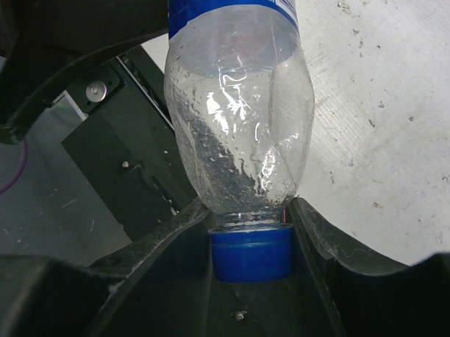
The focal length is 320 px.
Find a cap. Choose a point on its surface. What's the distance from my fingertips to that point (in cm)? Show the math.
Where the fingertips would meet: pixel (250, 199), depth ≈ 14.9 cm
Cap: pixel (253, 254), depth ≈ 10.4 cm
Ahead = object depth − fingertip depth = 10.4 − 14.9 = -4.5 cm
Right of the fingertips ≈ 0.2 cm
Down from the fingertips ≈ 1.3 cm
Total distance = √(ahead² + right² + down²) = √((-4.5)² + 0.2² + 1.3²) = 4.7 cm
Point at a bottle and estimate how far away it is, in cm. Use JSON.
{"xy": [238, 87], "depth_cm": 10.7}
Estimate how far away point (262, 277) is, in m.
0.105
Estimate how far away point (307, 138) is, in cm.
12.1
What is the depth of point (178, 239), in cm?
8.8
